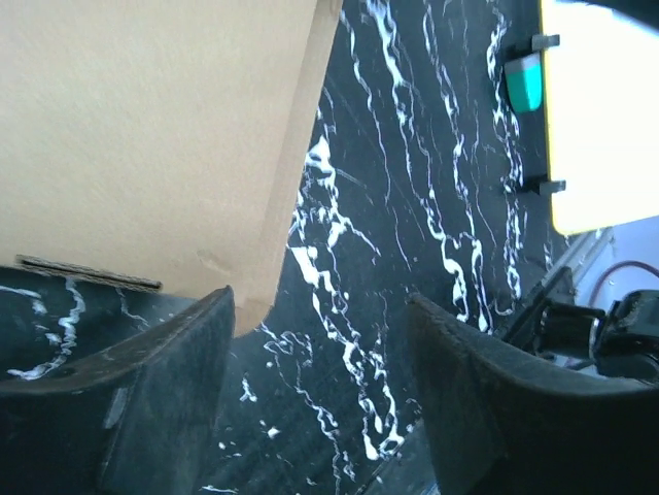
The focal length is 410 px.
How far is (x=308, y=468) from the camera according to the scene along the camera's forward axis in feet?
0.876

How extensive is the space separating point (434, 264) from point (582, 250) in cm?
37.1

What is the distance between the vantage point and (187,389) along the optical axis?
102 millimetres

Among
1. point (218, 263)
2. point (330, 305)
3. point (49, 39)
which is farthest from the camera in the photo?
point (330, 305)

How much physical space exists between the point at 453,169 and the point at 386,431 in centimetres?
22.8

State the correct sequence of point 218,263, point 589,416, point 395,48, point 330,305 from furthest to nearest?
point 395,48 → point 330,305 → point 218,263 → point 589,416

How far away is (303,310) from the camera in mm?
257

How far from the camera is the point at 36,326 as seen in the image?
166 mm

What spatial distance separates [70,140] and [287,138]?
3.77 inches

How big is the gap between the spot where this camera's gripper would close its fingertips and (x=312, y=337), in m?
0.120

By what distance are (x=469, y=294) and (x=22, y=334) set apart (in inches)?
13.58

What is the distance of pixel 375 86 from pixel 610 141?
310 millimetres

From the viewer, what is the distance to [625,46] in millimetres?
406

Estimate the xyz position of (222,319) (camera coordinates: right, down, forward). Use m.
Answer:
(-0.033, 0.023, 0.136)

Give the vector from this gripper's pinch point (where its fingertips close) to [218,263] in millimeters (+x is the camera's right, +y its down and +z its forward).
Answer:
(-45, -13, 33)

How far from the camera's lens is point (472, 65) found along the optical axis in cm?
36.8

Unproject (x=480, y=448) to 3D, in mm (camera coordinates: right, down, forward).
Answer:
(31, 39, 78)

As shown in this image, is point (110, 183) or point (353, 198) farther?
point (353, 198)

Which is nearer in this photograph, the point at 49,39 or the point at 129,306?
the point at 49,39

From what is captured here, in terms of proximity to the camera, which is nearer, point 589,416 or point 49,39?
point 589,416

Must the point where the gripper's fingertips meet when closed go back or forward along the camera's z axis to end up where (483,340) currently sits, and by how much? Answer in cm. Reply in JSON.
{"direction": "back", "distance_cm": 5.2}

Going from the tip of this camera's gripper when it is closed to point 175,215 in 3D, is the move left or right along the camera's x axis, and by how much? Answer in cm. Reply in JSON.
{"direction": "left", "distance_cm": 5.9}

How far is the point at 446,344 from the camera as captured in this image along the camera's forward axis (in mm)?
99

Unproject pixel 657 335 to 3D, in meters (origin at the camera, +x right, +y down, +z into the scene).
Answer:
(0.316, 0.080, 0.375)

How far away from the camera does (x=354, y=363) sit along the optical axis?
0.290 m

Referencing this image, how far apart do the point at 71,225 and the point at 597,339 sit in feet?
1.612

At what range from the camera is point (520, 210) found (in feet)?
1.468
